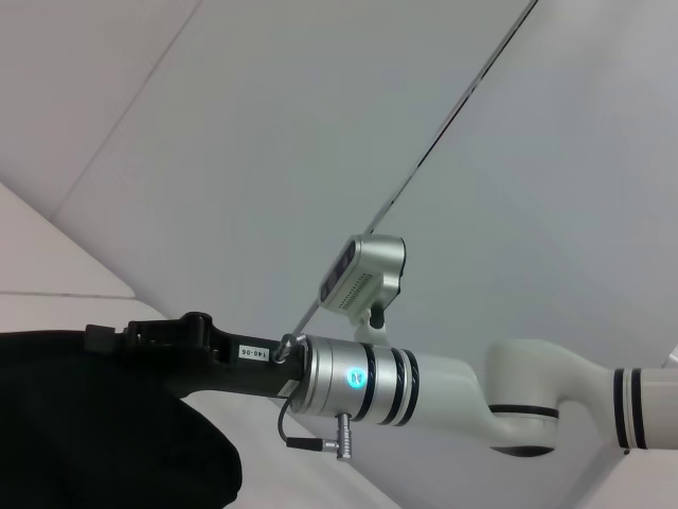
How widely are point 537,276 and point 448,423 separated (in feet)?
1.222

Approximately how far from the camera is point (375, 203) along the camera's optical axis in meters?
0.852

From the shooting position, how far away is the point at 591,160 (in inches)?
31.57

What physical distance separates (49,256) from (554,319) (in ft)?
2.054

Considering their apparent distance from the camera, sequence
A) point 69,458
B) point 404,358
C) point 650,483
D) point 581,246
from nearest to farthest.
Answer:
point 69,458
point 404,358
point 581,246
point 650,483

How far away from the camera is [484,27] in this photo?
83.1 centimetres

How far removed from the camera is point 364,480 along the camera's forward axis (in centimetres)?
80.0

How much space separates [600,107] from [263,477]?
1.926 feet

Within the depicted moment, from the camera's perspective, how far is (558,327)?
2.638ft

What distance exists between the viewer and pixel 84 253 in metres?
0.896

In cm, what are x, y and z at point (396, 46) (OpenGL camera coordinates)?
(8.6, 28.0, -85.4)

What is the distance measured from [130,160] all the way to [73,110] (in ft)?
0.371

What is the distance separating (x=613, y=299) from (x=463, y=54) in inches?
14.20

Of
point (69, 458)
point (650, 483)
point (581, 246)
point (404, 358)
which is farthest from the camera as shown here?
point (650, 483)

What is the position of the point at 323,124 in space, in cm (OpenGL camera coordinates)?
(-1.0, 18.1, -86.7)

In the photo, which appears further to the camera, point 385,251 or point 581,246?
point 581,246

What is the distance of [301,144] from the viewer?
0.871m

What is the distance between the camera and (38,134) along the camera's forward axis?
0.932m

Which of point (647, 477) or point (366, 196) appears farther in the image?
point (647, 477)

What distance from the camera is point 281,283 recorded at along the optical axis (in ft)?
2.842

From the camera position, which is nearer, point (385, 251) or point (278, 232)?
point (385, 251)

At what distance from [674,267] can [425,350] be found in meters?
0.313

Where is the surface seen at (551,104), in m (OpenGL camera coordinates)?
(0.275, 0.193, -0.813)
